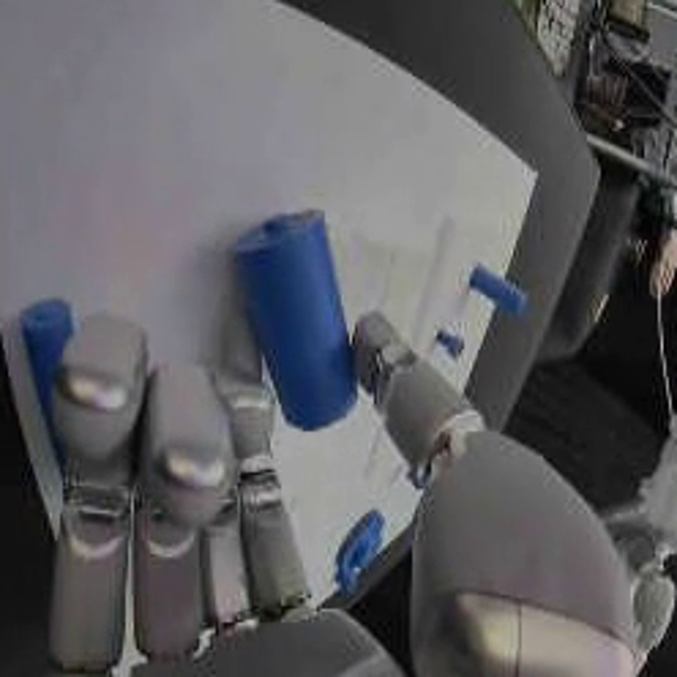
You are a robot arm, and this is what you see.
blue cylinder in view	yep
